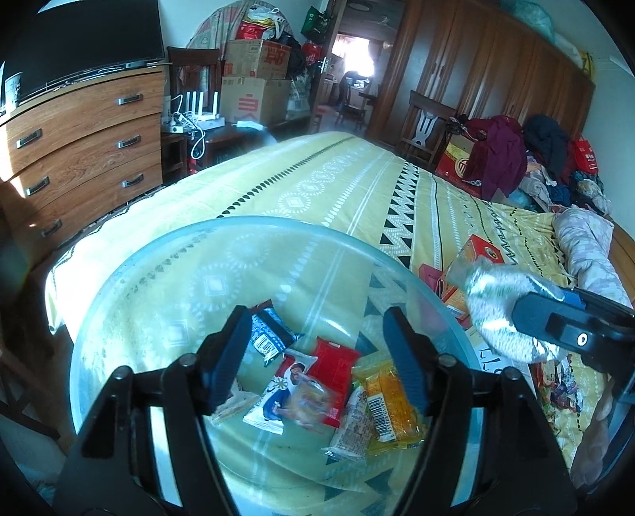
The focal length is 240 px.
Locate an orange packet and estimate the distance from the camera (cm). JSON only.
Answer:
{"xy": [391, 405], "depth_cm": 19.1}

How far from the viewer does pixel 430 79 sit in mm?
1437

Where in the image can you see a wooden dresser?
(79, 138)

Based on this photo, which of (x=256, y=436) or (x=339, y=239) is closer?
(x=256, y=436)

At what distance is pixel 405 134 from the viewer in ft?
5.69

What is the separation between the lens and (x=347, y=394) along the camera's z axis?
241 millimetres

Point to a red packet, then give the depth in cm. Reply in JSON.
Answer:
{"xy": [335, 370], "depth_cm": 25.9}

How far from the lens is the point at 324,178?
68.2 cm

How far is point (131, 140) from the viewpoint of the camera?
683mm

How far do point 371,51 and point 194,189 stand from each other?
423.1 centimetres

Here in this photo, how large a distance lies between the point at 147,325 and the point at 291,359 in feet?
0.57

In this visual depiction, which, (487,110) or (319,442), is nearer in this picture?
(319,442)

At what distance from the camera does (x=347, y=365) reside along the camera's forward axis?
26.8 cm

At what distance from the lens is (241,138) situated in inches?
49.95

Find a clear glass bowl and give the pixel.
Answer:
(238, 224)

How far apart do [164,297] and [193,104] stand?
1.26m

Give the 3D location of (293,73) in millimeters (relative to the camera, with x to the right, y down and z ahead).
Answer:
(-165, -1432, 1564)

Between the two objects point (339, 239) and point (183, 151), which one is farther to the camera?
point (183, 151)

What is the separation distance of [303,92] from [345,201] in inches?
62.96

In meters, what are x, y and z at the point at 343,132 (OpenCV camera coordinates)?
(0.160, -0.634, 1.175)

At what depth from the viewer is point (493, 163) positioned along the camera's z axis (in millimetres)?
1226

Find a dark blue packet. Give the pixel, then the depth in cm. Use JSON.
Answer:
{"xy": [268, 332], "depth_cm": 26.5}
